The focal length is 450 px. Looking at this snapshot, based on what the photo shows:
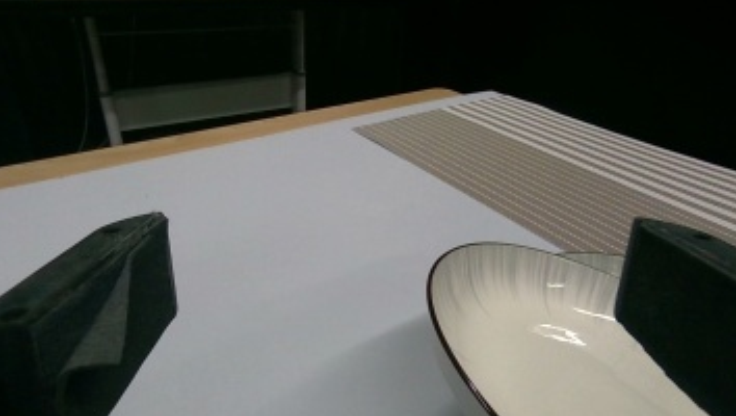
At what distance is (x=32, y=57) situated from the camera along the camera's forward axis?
1344 millimetres

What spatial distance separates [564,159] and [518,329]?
0.311 meters

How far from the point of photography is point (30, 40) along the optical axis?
1325 millimetres

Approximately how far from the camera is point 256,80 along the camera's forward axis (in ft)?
5.696

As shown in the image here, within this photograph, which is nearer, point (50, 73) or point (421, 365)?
point (421, 365)

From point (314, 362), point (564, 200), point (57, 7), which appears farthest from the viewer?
point (57, 7)

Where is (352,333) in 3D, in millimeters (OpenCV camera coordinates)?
(-9, 74, 265)

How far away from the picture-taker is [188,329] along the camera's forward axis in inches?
10.15

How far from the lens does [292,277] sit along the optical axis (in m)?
0.305

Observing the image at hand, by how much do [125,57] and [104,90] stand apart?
0.428 feet

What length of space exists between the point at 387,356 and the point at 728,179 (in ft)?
1.464

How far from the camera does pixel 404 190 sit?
0.422m

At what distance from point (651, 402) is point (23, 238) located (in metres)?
0.416

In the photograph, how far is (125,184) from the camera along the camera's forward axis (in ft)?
1.305

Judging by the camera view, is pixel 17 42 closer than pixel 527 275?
No

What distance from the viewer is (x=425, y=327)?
274mm

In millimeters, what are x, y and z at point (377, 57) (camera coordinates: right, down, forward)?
(34, -566, 1696)

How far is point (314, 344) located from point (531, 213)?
9.33 inches

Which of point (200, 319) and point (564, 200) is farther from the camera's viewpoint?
point (564, 200)

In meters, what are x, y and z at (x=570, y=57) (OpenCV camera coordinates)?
(0.435, -0.324, 0.985)

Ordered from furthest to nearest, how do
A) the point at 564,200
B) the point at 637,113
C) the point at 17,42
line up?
the point at 17,42 > the point at 637,113 > the point at 564,200

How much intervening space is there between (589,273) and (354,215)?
7.11 inches

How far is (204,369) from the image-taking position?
0.773ft
